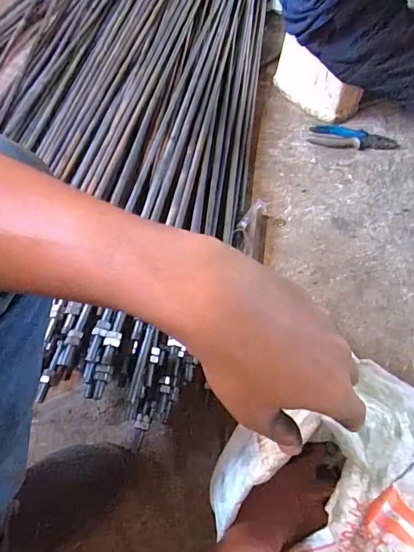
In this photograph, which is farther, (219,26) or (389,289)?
(219,26)

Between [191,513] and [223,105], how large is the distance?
715 mm

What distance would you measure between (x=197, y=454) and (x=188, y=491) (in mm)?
46

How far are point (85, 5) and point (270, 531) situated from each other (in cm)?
118.8

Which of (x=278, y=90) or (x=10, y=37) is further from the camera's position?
(x=10, y=37)

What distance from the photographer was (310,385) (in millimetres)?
202

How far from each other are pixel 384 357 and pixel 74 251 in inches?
22.30

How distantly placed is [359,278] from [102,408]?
0.467 meters

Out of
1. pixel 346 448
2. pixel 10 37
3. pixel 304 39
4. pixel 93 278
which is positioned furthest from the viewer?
pixel 10 37

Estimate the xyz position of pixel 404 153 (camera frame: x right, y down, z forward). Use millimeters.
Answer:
(403, -251, 828)

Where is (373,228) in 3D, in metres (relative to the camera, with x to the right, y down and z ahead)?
(0.306, -0.086, 0.743)

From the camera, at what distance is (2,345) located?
32.1 cm

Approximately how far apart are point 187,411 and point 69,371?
0.184 metres

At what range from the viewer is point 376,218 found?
75.2 cm

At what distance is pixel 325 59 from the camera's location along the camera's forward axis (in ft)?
2.511

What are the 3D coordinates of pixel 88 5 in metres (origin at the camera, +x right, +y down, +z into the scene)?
(-0.299, -0.682, 1.021)

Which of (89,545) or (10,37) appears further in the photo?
(10,37)

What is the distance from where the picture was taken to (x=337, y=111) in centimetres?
85.8

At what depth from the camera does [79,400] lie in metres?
0.595

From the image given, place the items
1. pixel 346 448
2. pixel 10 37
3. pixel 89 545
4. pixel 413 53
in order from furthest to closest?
1. pixel 10 37
2. pixel 413 53
3. pixel 89 545
4. pixel 346 448

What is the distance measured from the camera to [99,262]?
0.181 metres

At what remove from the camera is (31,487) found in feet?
1.728

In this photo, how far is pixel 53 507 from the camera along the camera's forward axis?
0.522m
